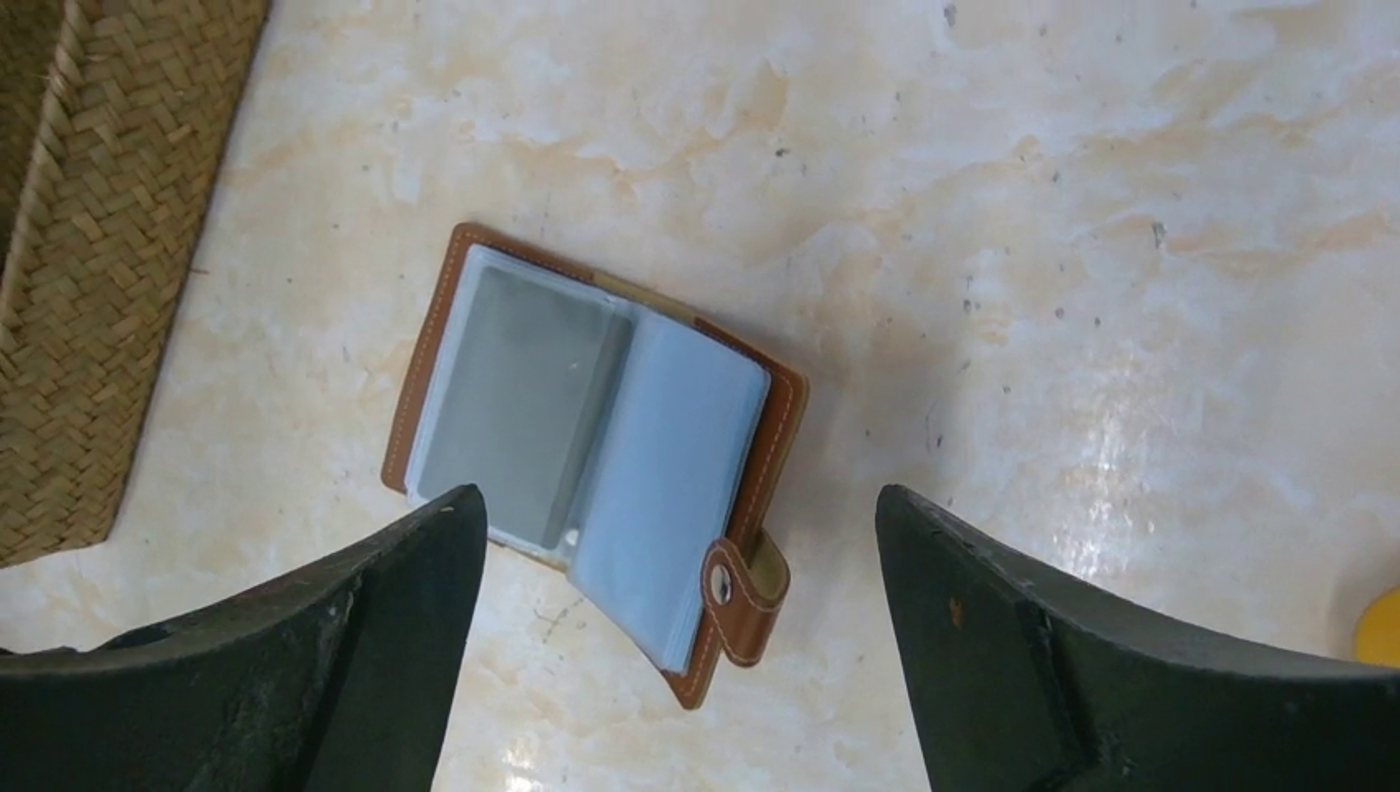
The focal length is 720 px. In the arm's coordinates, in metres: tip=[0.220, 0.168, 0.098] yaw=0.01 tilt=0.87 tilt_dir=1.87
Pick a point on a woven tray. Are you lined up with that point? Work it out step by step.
Woven tray: at (124, 70)
Spot straight below the gripper: (731, 473)
Error right in the image ≈ -0.211 m
Error up in the image ≈ 0.126 m
Image right, in the arm's axes = (cos(yaw), sin(yaw)) = (cos(0.01), sin(0.01)) = (1.000, 0.010)
Image up, in the arm's axes = (-sin(yaw), cos(yaw)) = (-0.010, 1.000)
Move = error right × image right + error up × image up = -0.211 × (1.000, 0.010) + 0.126 × (-0.010, 1.000) = (-0.212, 0.124) m
Goal = tip + move = (0.220, 0.168) + (-0.212, 0.124) = (0.008, 0.292) m
Length of the move = √((-0.212)² + 0.124²) = 0.246 m
Lined up (within 0.02 m)? 0.246 ≥ 0.02, so no
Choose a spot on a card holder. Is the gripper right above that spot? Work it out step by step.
Card holder: at (590, 358)
Spot straight below the gripper: (731, 473)
Error right in the image ≈ -0.058 m
Error up in the image ≈ 0.031 m
Image right, in the arm's axes = (cos(yaw), sin(yaw)) = (cos(0.01), sin(0.01)) = (1.000, 0.010)
Image up, in the arm's axes = (-sin(yaw), cos(yaw)) = (-0.010, 1.000)
Move = error right × image right + error up × image up = -0.058 × (1.000, 0.010) + 0.031 × (-0.010, 1.000) = (-0.058, 0.030) m
Goal = tip + move = (0.220, 0.168) + (-0.058, 0.030) = (0.162, 0.198) m
Length of the move = √((-0.058)² + 0.030²) = 0.065 m
Lined up (within 0.02 m)? 0.065 ≥ 0.02, so no
